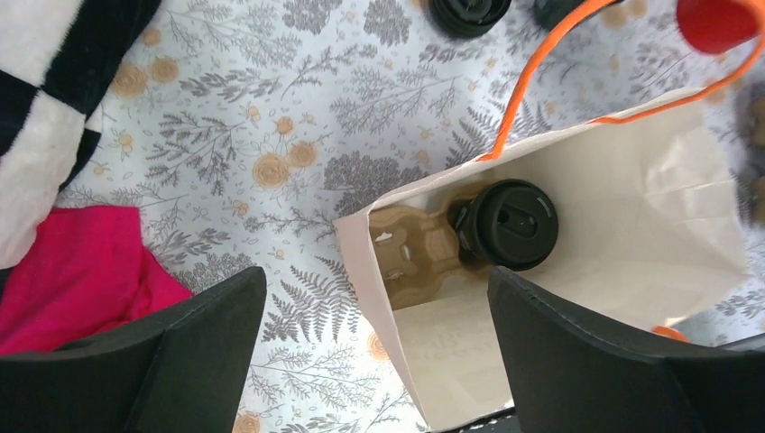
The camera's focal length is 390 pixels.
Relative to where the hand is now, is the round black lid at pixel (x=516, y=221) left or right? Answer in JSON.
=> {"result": "right"}
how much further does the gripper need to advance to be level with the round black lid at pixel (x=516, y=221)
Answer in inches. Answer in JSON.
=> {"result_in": 5.8}
